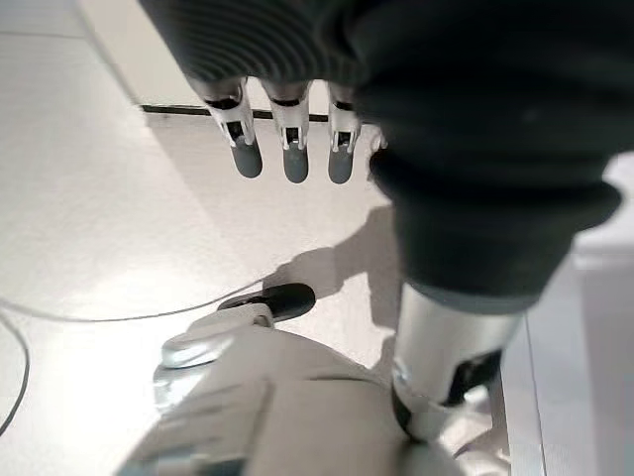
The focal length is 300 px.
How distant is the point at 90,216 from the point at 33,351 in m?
0.268

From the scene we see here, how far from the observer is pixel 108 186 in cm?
59.4

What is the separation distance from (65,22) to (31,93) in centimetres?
15.5

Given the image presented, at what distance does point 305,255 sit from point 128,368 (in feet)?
1.314

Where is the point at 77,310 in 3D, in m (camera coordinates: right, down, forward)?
(-0.441, 0.091, 0.575)

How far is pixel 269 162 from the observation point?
0.634 metres

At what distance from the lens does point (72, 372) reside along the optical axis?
565 mm

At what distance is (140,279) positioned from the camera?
0.591 m

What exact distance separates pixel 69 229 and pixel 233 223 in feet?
0.996

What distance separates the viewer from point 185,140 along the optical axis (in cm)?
60.8

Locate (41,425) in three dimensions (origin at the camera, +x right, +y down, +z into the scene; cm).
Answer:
(-49.3, 29.7, 55.4)

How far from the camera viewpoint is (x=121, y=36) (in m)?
0.442

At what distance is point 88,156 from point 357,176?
0.535 meters

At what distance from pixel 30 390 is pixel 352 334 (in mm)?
608

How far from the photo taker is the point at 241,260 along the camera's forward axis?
61.7 cm

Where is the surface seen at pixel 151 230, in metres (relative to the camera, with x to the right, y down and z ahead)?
(-0.317, -0.063, 0.599)

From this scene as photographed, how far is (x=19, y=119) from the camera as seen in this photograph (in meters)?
0.584

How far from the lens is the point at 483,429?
0.605 meters
